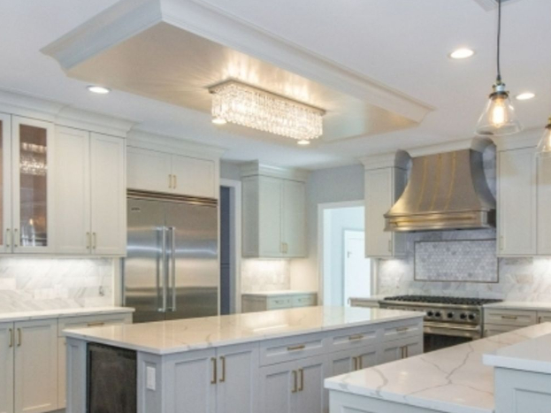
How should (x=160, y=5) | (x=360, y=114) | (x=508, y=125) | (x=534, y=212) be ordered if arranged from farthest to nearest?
(x=534, y=212) > (x=360, y=114) > (x=160, y=5) > (x=508, y=125)

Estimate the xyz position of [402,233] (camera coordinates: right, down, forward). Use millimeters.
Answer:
(1432, 308, 6146)

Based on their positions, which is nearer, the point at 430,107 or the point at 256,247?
the point at 430,107

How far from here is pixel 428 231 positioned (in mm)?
6040

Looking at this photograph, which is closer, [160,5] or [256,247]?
[160,5]

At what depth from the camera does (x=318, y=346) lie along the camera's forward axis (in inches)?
131

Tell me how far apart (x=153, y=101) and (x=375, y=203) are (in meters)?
2.86

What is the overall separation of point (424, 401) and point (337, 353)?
1.90 m

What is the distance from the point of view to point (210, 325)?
335cm

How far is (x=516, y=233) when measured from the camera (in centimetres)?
515

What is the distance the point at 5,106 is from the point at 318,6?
271 cm

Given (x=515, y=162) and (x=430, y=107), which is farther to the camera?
(x=515, y=162)

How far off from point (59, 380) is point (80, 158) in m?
1.82

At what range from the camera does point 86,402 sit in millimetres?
3067

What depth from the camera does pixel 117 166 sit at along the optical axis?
5003 millimetres

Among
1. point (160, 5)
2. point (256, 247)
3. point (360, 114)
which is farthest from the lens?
point (256, 247)

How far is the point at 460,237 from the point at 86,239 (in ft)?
12.2

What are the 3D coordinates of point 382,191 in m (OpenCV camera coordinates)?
(1.19, -0.15, 6.15)

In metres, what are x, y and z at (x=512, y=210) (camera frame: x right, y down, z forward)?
(2.26, 0.05, 5.20)

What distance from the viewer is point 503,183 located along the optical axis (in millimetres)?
5292

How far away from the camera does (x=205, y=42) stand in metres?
2.86

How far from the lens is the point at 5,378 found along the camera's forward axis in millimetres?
4026

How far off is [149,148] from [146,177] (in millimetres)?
283
